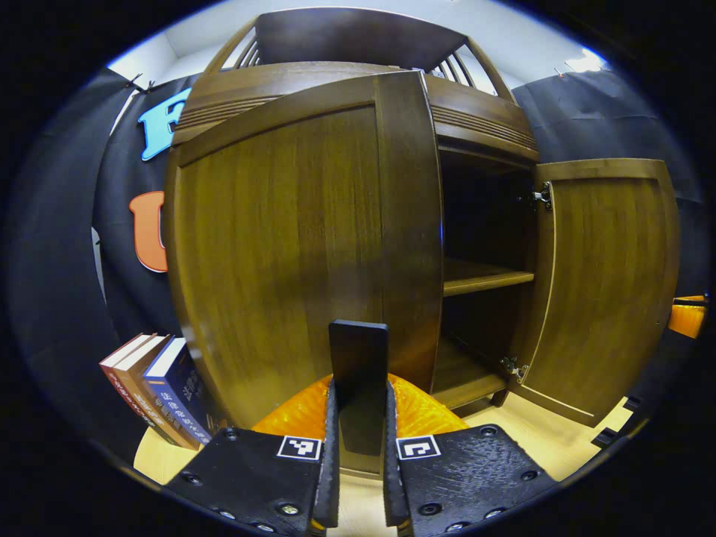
- depth reading for the spot at pixel (x=230, y=414) (mm): 237
- depth order the spot at pixel (x=557, y=223) vs the spot at pixel (x=529, y=346) - farther: spot at pixel (x=529, y=346)
- the spot at pixel (x=449, y=394) camera distance (mm): 391
- the spot at pixel (x=544, y=319) or the spot at pixel (x=277, y=427) farther away: spot at pixel (x=544, y=319)
